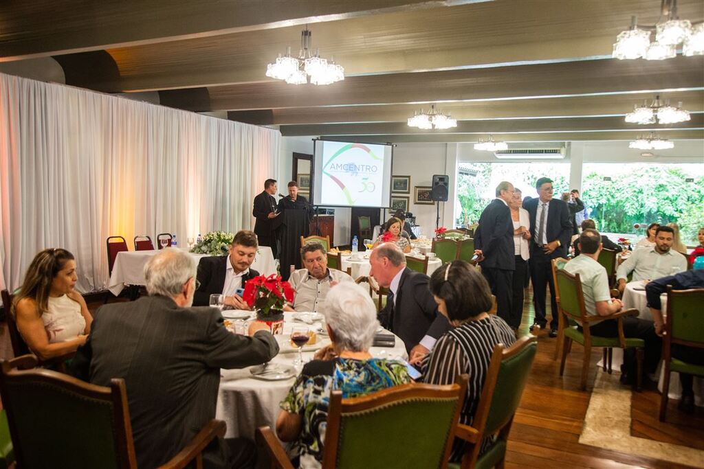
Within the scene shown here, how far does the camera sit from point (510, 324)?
19.0 feet

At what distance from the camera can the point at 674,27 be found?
3.19 meters

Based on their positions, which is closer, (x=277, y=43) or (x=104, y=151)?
(x=277, y=43)

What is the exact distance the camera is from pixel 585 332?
4168mm

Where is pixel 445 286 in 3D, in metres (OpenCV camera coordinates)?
(0.41, 0.22, 2.23)

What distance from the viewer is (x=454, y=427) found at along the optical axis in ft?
5.42

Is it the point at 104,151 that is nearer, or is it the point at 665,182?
the point at 104,151

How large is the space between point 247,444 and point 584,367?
307cm

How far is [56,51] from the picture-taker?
17.0 feet

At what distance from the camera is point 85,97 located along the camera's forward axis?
23.5 feet

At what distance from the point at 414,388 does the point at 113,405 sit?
0.87 metres

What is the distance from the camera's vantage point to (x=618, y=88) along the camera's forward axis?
631cm

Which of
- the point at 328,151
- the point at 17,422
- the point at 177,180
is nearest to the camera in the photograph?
the point at 17,422

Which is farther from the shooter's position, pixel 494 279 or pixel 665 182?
pixel 665 182

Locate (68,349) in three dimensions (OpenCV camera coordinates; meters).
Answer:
(-1.47, 0.60, 2.67)

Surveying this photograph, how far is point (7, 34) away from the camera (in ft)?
17.6

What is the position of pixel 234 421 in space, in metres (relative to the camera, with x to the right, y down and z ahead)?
(-0.49, 0.79, 2.16)

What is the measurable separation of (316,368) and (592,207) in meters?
13.4

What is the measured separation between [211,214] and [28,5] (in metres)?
4.96

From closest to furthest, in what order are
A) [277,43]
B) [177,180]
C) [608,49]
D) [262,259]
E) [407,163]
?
[608,49], [277,43], [262,259], [177,180], [407,163]

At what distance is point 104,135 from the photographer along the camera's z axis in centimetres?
746

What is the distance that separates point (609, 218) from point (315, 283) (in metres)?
11.9

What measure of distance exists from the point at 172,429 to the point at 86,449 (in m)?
0.26
